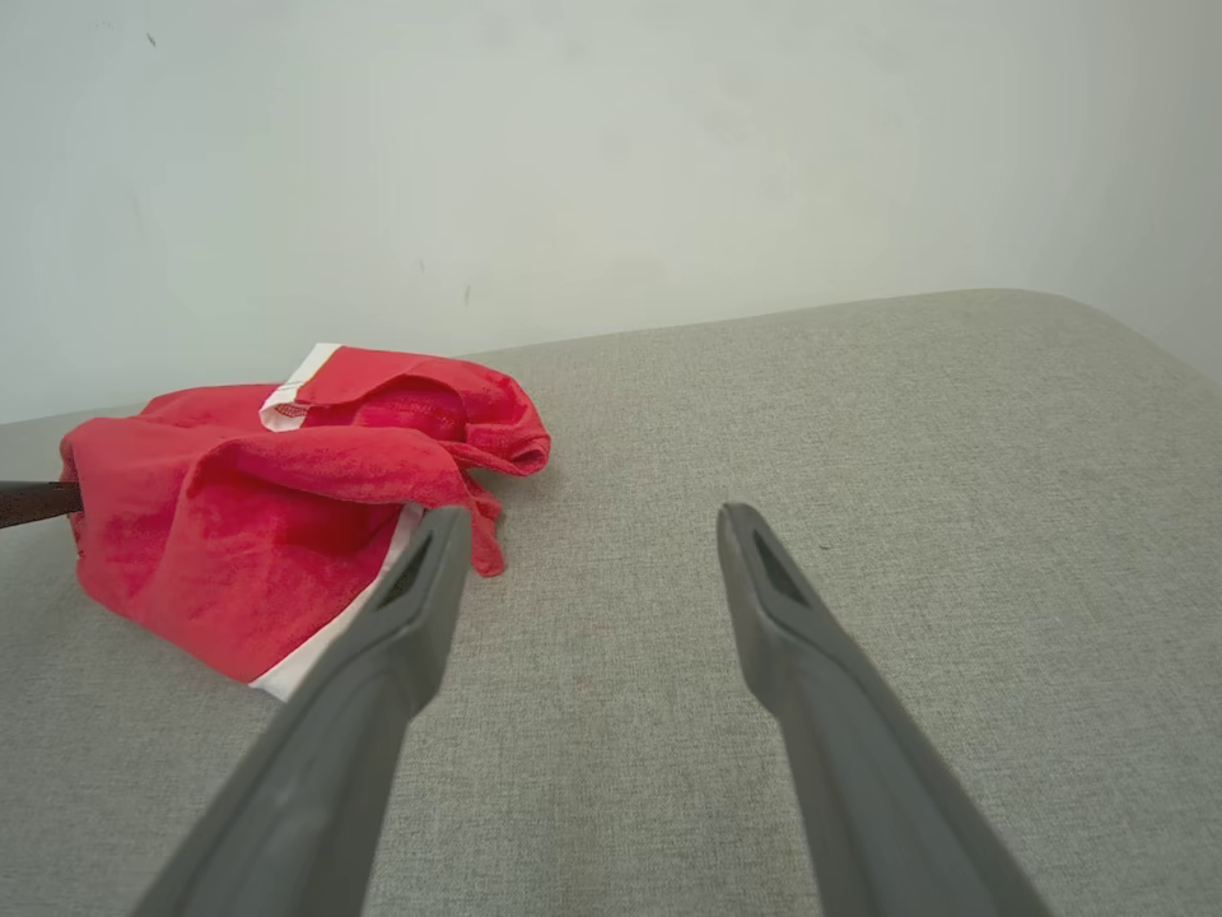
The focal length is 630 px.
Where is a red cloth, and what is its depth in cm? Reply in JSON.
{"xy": [232, 526], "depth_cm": 22.2}
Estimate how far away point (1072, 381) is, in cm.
33.4
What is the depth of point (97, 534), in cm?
23.5
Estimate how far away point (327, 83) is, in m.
0.481
